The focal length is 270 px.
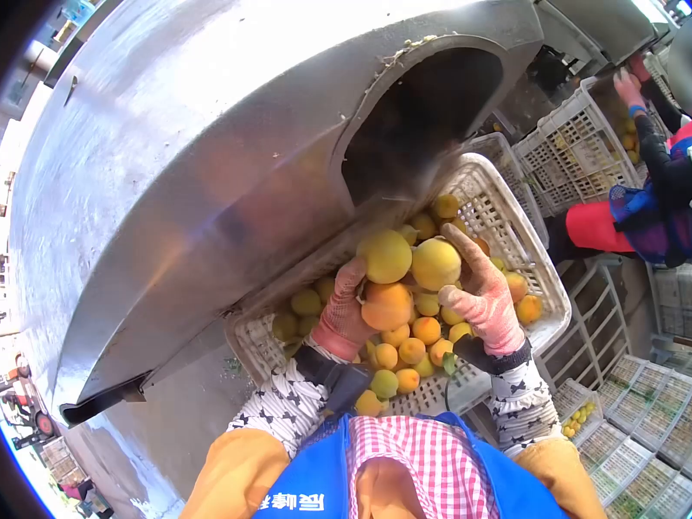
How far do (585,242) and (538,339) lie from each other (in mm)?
482

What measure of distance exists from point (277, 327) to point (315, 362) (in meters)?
0.24

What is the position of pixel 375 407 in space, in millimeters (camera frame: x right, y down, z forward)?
(52, 289, 461)

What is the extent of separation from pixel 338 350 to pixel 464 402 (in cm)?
24.7

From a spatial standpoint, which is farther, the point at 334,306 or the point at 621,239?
the point at 621,239

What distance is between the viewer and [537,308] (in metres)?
0.41

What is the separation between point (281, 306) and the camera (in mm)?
557

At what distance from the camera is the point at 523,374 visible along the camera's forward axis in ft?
0.84

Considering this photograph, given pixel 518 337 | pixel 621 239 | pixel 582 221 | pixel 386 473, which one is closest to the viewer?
pixel 386 473

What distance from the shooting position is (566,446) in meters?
0.16

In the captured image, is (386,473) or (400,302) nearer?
(386,473)

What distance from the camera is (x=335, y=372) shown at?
308 millimetres

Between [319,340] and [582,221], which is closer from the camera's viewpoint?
[319,340]

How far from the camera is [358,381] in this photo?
0.956 feet

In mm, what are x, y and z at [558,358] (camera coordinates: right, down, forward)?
(1354, 646, 1218)

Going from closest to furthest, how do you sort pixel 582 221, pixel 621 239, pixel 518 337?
pixel 518 337, pixel 621 239, pixel 582 221

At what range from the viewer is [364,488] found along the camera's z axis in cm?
15.3

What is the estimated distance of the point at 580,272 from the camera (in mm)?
1165

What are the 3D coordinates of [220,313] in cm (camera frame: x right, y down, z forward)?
(-16.8, 6.9, 31.9)

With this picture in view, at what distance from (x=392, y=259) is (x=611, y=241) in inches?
29.06

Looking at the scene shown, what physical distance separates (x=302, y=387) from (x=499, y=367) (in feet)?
0.82

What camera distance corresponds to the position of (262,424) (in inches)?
10.95

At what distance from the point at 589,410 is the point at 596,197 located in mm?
1345
